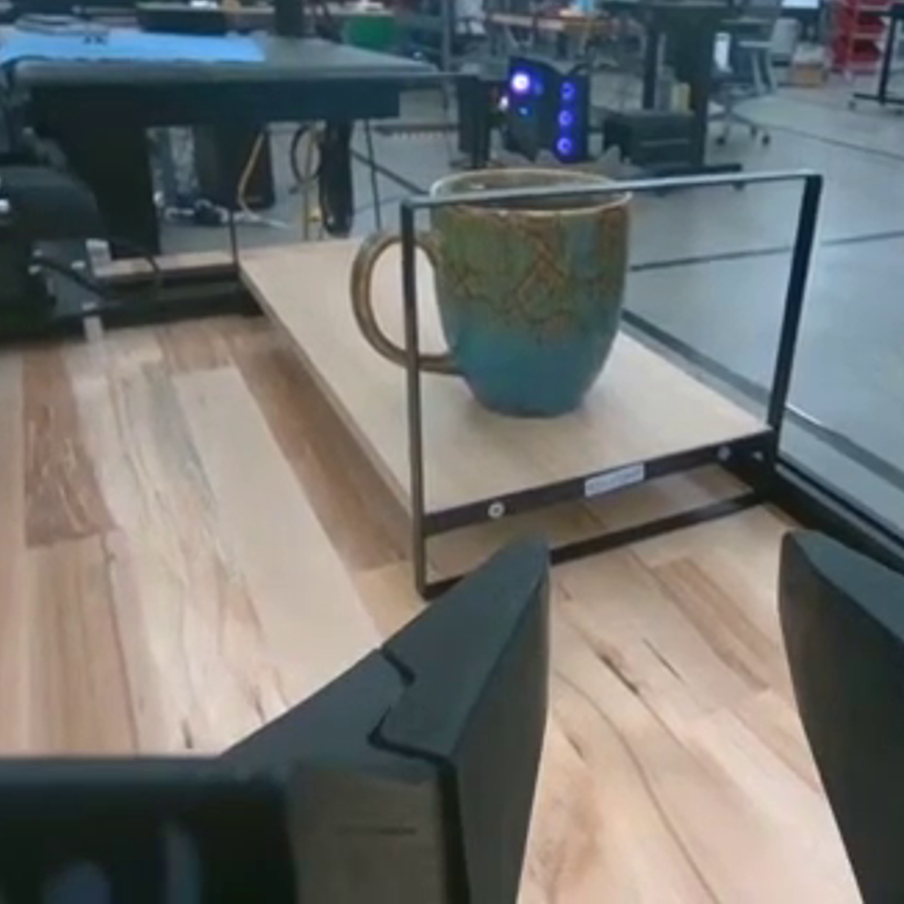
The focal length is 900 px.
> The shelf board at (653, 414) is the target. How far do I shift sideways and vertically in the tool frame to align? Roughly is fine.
It's 29 mm right and 121 mm down in the gripper's frame.
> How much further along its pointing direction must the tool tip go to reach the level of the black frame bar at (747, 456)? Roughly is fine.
Approximately 365 mm.
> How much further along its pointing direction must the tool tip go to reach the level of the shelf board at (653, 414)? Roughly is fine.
Approximately 367 mm.
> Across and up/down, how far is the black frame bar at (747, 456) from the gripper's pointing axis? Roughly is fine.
It's 82 mm right and 145 mm down.
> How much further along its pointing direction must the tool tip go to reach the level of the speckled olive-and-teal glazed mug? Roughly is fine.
Approximately 324 mm.
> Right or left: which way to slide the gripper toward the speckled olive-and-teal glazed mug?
Left for the speckled olive-and-teal glazed mug.
